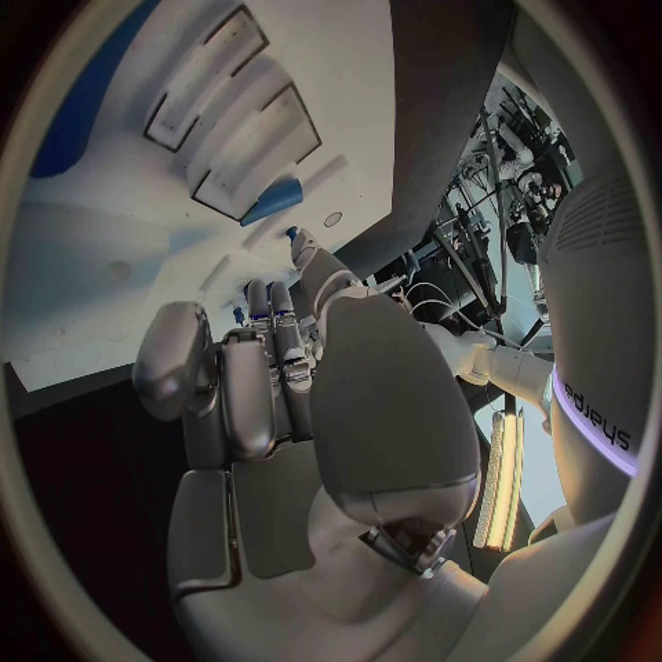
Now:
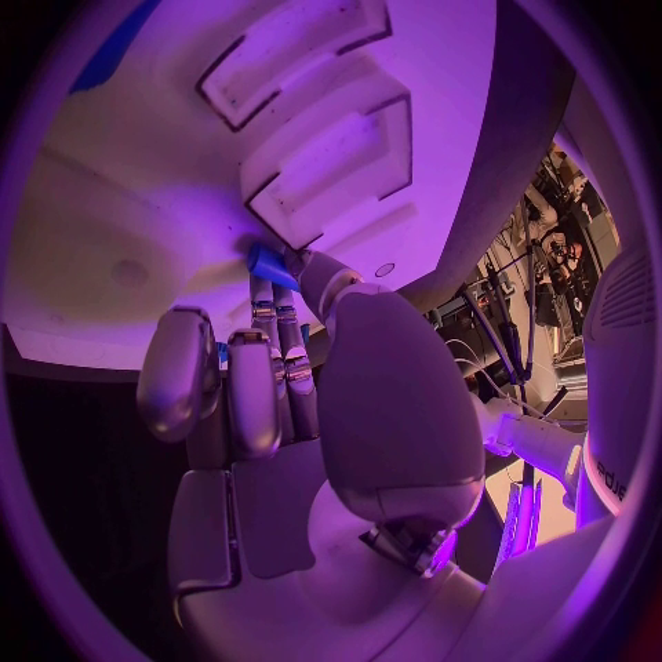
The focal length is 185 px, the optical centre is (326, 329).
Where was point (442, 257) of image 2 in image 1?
[394, 199]
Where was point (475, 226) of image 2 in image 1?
[423, 166]
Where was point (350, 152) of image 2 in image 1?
[270, 131]
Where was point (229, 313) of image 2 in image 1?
[201, 286]
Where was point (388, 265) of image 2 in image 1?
[335, 214]
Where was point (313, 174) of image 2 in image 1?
[243, 157]
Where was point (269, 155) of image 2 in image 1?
[204, 156]
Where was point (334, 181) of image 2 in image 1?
[262, 157]
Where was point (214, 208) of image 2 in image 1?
[173, 204]
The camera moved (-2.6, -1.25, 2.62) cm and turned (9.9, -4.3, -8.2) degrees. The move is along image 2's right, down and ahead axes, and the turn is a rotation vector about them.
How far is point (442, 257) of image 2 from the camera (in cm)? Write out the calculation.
Same point in image 1: (394, 199)
Lens distortion: too large to triangulate
Depth by eye ≈ 22.9 cm
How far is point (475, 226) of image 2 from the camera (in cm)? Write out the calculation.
Same point in image 1: (423, 166)
Lens distortion: too large to triangulate
Depth by eye ≈ 18.0 cm
